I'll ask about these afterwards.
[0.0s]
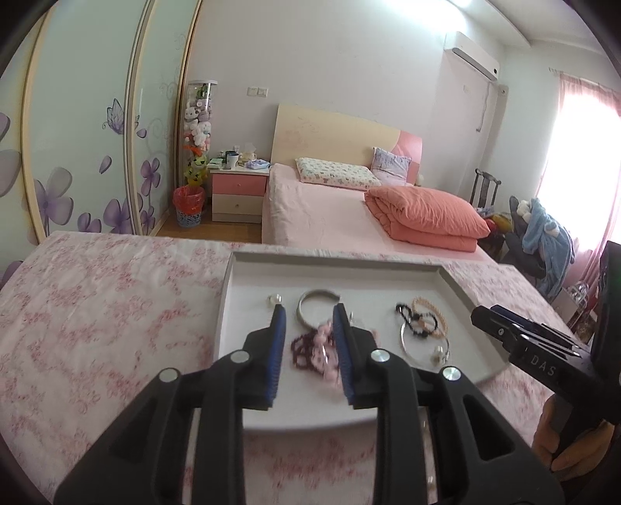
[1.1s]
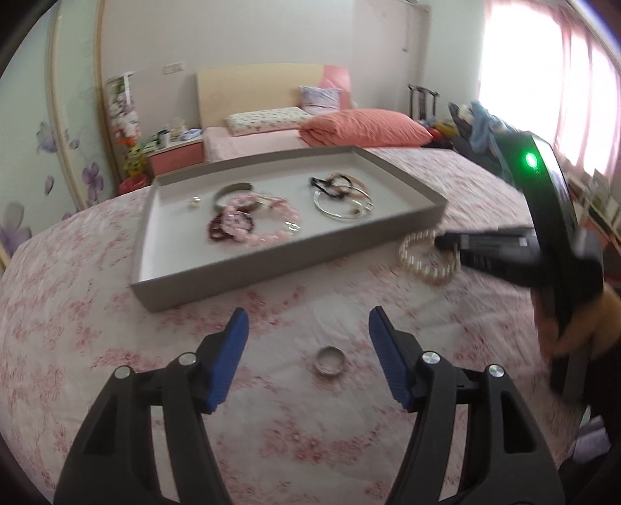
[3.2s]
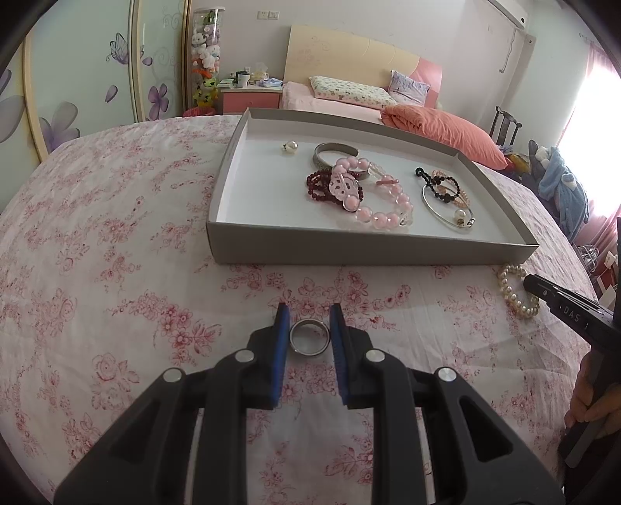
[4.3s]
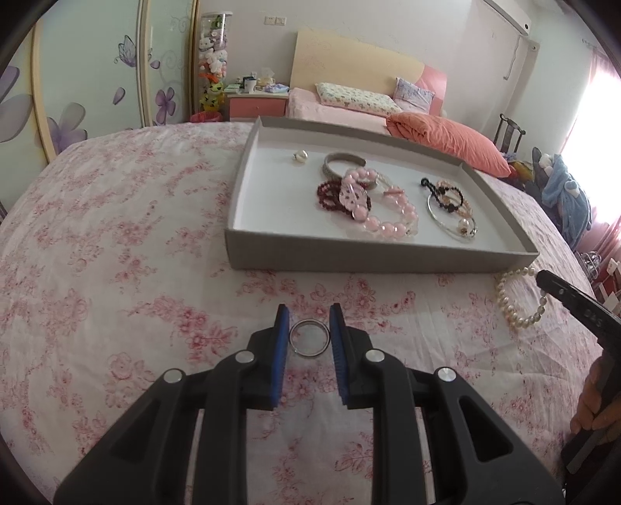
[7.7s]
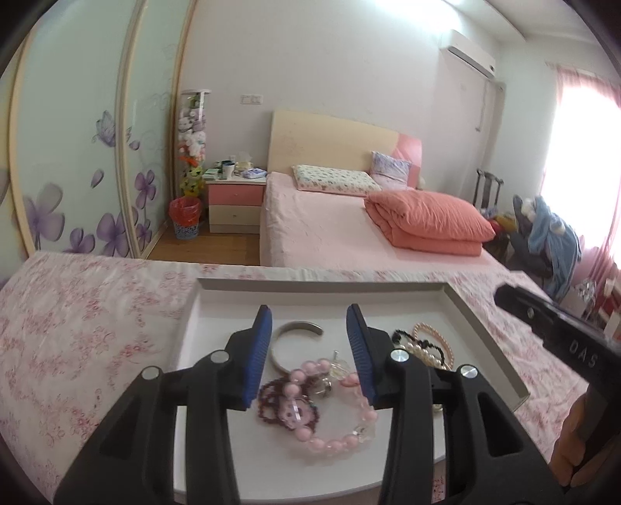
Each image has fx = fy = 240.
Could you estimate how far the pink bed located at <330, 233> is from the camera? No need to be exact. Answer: About 4 feet
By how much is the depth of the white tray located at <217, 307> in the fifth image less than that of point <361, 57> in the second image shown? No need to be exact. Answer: 5 feet
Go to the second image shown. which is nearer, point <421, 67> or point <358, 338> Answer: Point <358, 338>
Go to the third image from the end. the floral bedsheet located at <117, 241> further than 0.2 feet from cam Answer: Yes
